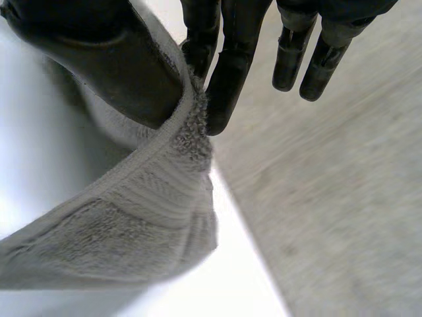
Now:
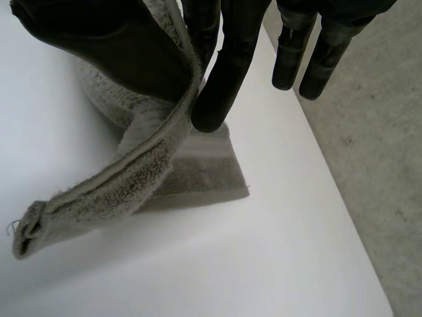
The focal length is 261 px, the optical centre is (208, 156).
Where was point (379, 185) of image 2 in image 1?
[330, 305]
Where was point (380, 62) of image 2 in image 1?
[310, 166]
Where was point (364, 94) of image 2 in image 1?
[300, 198]
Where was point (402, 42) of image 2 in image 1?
[326, 149]
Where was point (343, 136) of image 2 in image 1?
[283, 243]
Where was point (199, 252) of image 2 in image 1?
out of view
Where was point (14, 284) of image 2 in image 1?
out of view
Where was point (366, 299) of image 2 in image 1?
out of view
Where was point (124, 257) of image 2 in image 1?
out of view
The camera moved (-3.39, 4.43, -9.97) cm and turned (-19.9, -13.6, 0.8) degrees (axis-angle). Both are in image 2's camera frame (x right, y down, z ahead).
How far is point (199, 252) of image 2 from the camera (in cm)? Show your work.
Same point in image 1: out of view, so can't triangulate
Depth ~ 31.5 cm
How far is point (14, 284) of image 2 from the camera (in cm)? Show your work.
Same point in image 1: out of view, so can't triangulate
Depth ~ 20.4 cm
